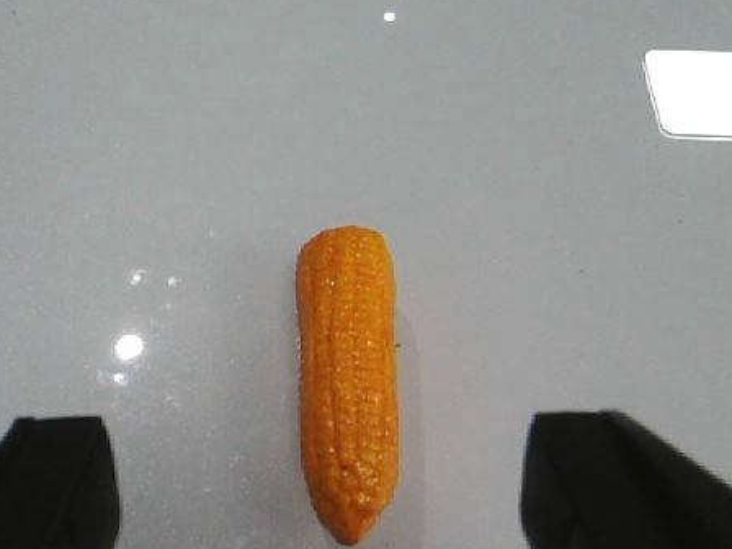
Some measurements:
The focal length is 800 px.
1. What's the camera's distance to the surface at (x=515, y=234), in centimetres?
41.2
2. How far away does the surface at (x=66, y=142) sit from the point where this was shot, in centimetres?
43.4
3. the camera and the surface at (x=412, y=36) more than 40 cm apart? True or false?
true
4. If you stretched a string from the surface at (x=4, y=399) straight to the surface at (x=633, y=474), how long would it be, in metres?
0.314
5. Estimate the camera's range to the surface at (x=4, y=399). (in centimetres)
34.5
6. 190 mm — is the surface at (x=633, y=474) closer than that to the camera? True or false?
true
